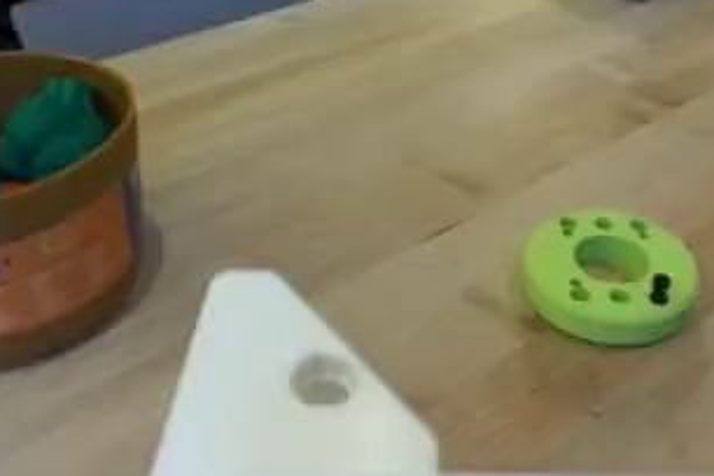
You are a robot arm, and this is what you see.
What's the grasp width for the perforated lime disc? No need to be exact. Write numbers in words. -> Nine centimetres.
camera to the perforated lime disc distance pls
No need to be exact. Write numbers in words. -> Forty-six centimetres.
